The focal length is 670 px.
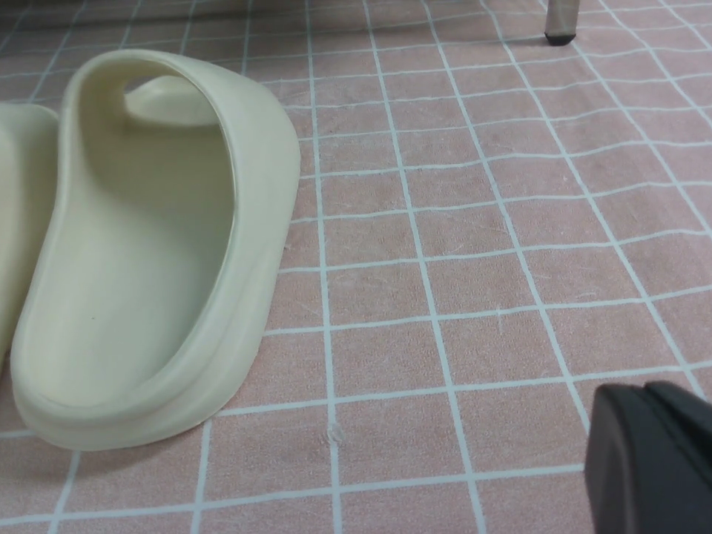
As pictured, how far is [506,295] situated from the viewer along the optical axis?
312 millimetres

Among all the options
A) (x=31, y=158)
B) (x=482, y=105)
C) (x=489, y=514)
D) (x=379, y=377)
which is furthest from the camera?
(x=482, y=105)

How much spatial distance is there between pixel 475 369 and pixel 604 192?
14.7 centimetres

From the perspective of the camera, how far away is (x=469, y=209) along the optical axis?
36.2 centimetres

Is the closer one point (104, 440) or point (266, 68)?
point (104, 440)

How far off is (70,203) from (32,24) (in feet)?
1.166

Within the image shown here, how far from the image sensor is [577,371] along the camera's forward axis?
0.911ft

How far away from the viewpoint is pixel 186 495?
0.246 meters

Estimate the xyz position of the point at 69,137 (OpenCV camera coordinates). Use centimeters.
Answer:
(-13.0, -5.9, 31.1)

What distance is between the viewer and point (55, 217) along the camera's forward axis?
0.300 m

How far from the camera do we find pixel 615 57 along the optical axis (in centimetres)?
48.1

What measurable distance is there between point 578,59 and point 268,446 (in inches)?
14.39

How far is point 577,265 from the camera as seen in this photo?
324mm

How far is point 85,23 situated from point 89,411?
17.36 inches

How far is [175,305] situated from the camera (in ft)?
0.965

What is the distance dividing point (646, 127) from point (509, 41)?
0.144 m

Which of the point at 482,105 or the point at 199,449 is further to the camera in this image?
the point at 482,105

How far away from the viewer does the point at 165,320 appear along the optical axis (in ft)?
0.942

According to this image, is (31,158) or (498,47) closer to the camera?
(31,158)

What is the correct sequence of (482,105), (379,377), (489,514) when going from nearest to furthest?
1. (489,514)
2. (379,377)
3. (482,105)

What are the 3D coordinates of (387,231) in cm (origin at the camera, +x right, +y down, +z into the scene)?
(1.7, -1.9, 35.2)

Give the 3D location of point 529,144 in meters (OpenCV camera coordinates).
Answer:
(0.104, -0.073, 0.405)

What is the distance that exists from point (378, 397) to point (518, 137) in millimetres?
211
